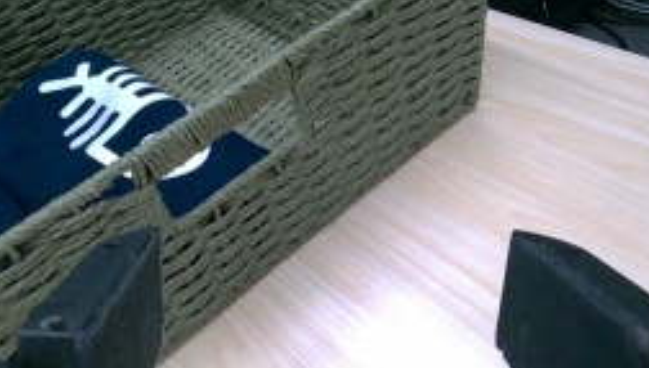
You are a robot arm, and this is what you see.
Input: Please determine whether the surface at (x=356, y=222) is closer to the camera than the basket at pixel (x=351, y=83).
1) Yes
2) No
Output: 2)
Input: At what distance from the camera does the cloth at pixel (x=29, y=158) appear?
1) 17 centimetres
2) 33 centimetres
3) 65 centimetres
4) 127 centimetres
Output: 2)
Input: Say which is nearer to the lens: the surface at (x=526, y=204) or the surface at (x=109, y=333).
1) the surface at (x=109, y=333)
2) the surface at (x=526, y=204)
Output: 1)
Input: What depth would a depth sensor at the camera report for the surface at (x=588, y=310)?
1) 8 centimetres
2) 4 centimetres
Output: 1)
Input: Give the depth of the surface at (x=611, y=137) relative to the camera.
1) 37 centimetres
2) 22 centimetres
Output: 1)
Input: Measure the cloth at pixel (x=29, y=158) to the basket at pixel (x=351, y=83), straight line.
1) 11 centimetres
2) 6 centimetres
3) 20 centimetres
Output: 3)
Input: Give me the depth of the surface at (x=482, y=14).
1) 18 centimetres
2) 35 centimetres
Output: 2)
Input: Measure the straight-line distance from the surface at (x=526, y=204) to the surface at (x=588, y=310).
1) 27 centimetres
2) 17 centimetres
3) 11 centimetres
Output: 1)
